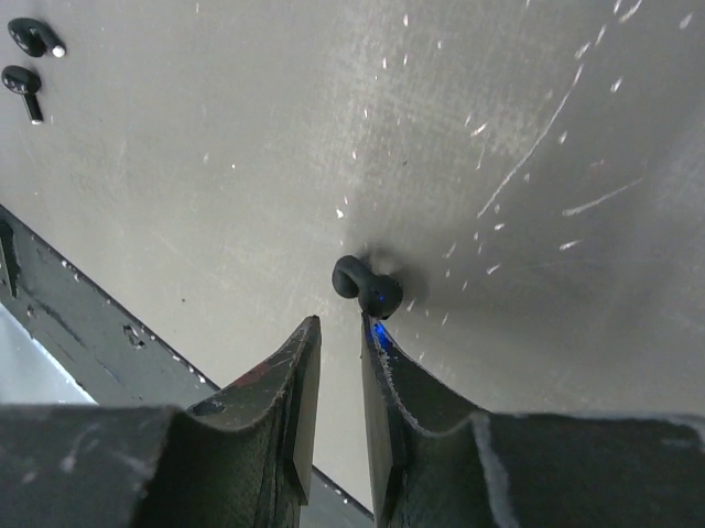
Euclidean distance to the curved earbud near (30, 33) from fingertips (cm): 22.6
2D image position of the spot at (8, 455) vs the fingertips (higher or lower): lower
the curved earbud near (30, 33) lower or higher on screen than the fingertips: higher
